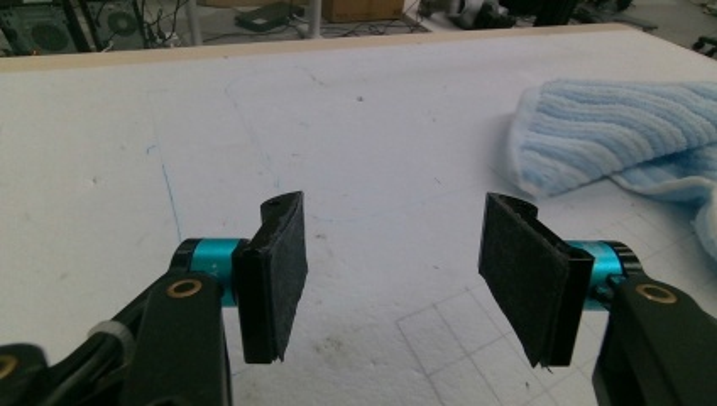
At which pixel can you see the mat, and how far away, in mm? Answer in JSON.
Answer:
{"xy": [440, 330], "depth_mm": 152}

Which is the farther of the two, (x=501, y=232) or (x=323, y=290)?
(x=323, y=290)

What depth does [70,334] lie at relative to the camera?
132 mm

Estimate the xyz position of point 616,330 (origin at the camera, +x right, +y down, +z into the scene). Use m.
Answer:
(0.047, 0.023, 0.066)

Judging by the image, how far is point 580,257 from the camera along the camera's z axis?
0.230 ft

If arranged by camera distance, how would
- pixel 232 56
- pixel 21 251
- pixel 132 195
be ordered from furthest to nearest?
pixel 232 56 → pixel 132 195 → pixel 21 251

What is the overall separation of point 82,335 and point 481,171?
21.8 centimetres

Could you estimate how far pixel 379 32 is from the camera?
7.091ft

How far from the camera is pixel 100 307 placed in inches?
5.55

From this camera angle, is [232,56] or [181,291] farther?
[232,56]

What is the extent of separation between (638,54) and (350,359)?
0.54 metres

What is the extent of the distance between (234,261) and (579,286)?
0.07 metres

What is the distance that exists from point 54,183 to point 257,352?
17.8 cm

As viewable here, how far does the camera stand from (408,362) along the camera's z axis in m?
0.14

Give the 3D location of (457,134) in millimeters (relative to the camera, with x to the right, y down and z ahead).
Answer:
(71, -50, 266)

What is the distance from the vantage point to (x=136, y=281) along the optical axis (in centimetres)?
15.0

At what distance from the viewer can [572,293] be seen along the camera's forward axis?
0.230 feet

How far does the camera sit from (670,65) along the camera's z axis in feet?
1.48

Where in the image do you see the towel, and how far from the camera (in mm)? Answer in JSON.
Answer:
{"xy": [618, 134], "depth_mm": 231}
